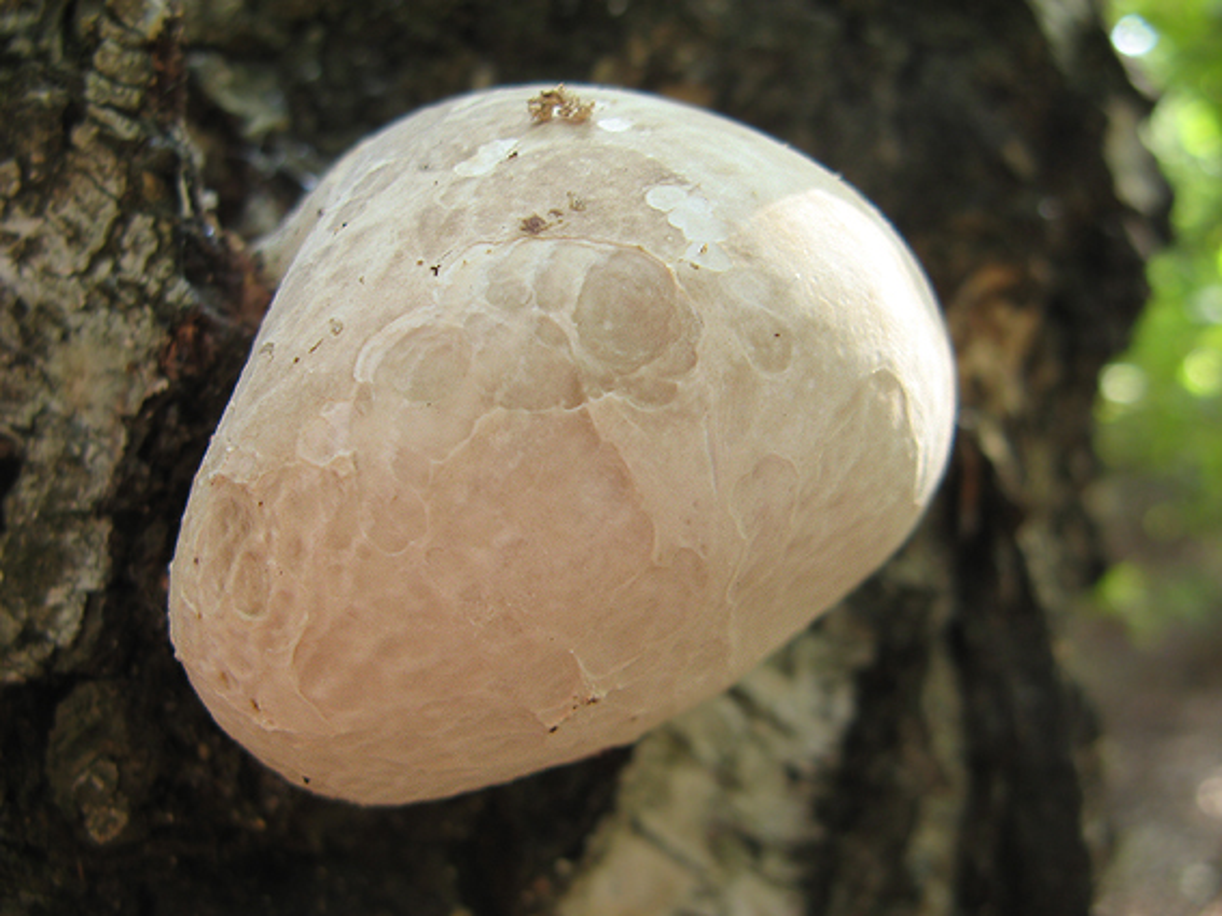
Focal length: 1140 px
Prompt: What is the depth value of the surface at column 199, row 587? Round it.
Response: 0.12 metres

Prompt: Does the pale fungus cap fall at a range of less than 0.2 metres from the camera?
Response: Yes

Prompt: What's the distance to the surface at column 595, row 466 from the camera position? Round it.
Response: 0.11 metres

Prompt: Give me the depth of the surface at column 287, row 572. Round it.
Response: 0.12 metres

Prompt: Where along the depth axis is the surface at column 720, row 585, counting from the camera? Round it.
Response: 0.12 metres

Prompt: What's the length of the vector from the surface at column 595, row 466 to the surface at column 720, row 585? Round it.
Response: 0.02 metres

